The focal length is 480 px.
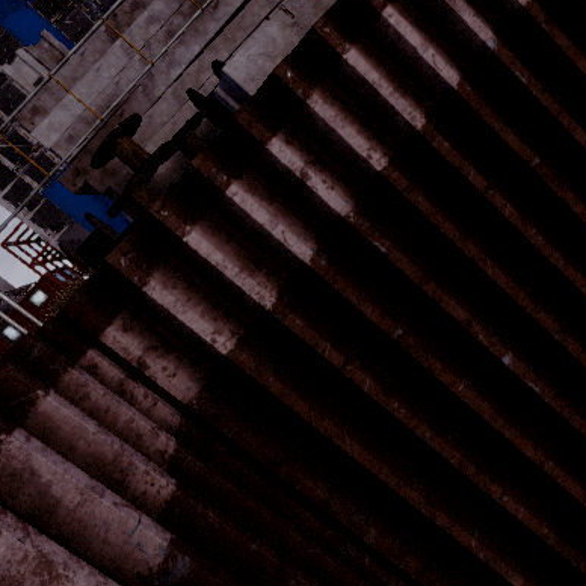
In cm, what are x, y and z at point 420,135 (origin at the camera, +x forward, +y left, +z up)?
(406, -110, 138)

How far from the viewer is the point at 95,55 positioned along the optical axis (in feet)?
20.8

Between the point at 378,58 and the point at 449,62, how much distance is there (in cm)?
63

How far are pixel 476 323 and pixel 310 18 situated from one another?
3.23 m

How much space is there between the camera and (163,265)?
3.93 metres

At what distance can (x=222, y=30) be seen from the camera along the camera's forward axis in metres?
6.66

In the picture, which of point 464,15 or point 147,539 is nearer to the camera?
point 147,539

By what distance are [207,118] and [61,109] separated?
1.97 meters

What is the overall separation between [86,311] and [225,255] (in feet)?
3.76

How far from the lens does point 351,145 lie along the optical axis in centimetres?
396

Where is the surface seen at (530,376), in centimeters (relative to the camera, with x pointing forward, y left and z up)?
(458, -220, -75)

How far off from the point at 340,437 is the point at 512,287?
2045 millimetres

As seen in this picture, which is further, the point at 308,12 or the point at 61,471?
the point at 308,12

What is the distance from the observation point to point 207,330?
3.95 meters

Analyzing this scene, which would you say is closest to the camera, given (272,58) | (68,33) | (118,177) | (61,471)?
(61,471)

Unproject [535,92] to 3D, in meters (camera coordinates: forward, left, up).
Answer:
(4.19, -2.18, 1.81)

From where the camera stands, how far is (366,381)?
14.0ft

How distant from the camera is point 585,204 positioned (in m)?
4.49

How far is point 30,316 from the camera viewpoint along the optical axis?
155 inches

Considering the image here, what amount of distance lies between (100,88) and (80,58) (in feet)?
1.58

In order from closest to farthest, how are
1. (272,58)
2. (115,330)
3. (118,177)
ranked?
(115,330)
(272,58)
(118,177)

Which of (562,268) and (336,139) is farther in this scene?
(562,268)

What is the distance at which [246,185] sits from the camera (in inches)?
154
